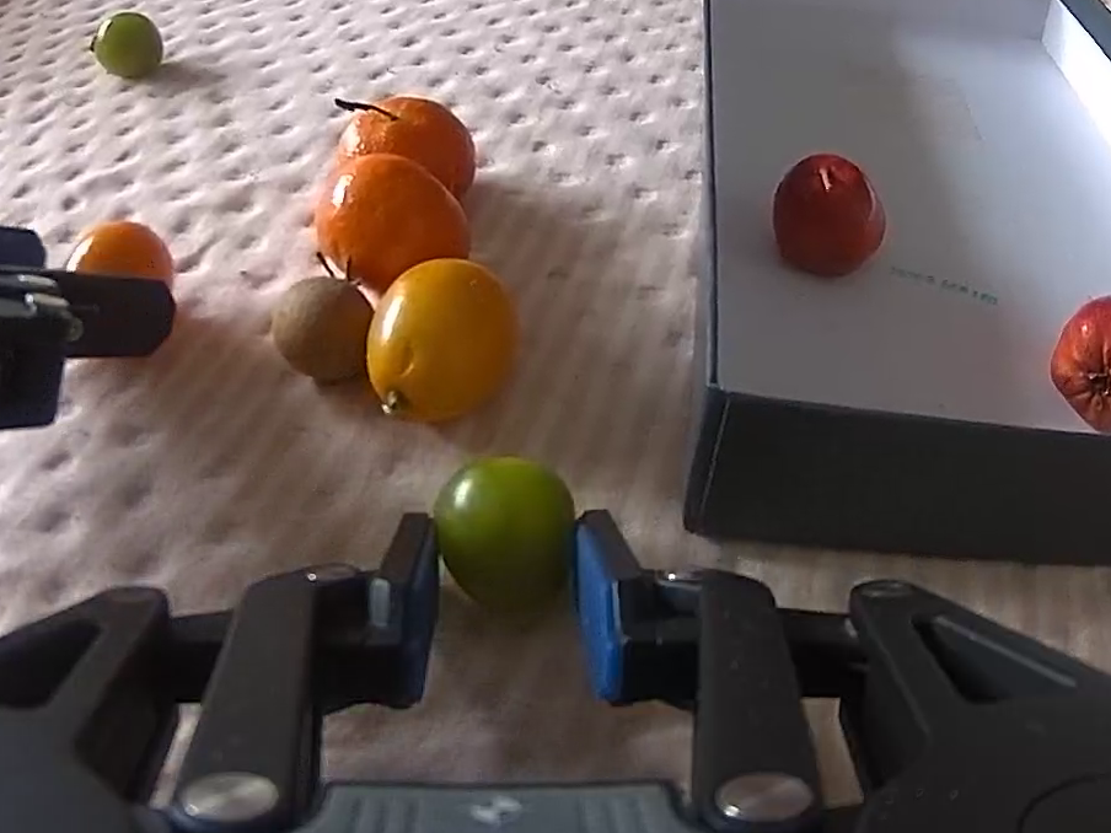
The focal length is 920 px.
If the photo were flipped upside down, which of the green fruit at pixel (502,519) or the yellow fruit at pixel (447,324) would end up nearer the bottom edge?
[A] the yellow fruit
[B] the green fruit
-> A
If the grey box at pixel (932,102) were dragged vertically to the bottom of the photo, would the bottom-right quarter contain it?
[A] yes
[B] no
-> A
